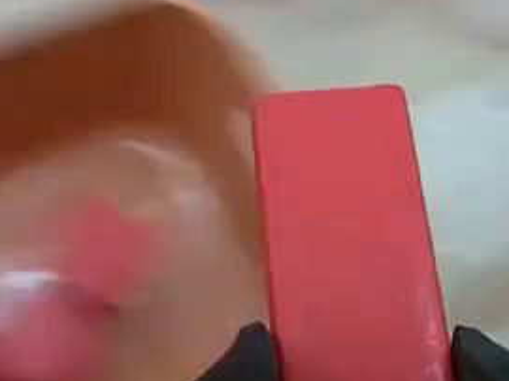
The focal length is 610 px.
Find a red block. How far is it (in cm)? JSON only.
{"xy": [351, 276], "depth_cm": 10.2}
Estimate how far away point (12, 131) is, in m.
0.231
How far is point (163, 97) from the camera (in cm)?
24.7
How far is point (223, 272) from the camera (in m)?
0.270
